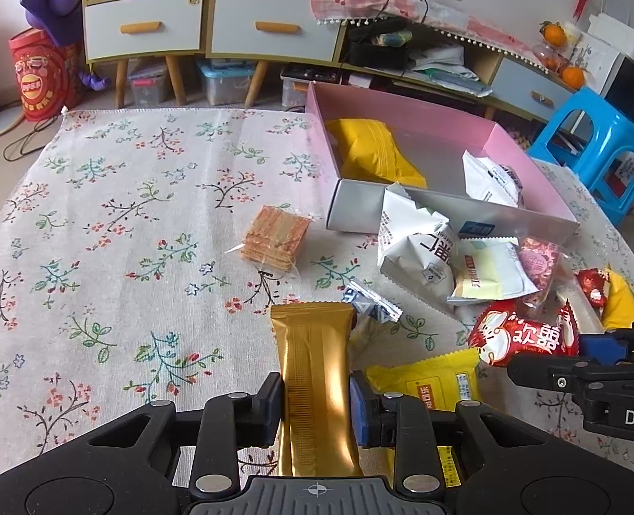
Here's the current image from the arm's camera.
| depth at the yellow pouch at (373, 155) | 28 centimetres |
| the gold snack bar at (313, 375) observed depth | 14 centimetres |
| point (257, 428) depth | 9 centimetres |
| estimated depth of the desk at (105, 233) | 23 centimetres |
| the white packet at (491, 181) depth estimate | 29 centimetres |
